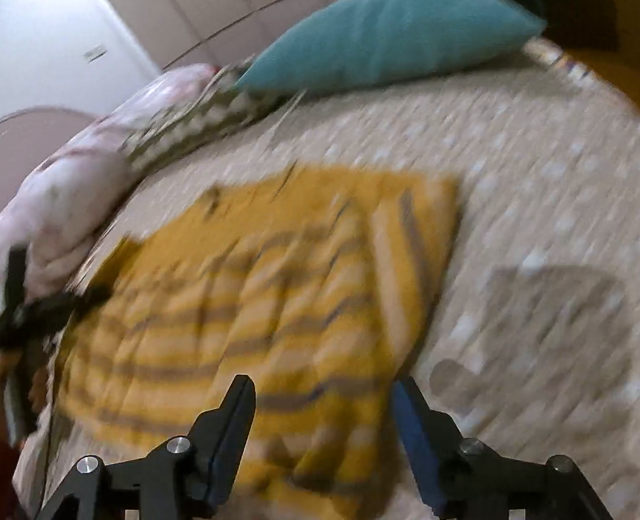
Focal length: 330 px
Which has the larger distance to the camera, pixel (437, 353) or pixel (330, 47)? pixel (330, 47)
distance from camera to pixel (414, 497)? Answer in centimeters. 12.5 centimetres
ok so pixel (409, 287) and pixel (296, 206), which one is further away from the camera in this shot pixel (296, 206)
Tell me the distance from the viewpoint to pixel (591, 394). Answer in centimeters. 11.3 centimetres
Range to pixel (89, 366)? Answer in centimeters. 27.3 centimetres
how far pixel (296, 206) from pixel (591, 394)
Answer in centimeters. 25.5 centimetres
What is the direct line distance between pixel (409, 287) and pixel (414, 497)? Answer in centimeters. 11.4 centimetres
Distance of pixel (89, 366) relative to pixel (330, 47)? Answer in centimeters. 49.1 centimetres
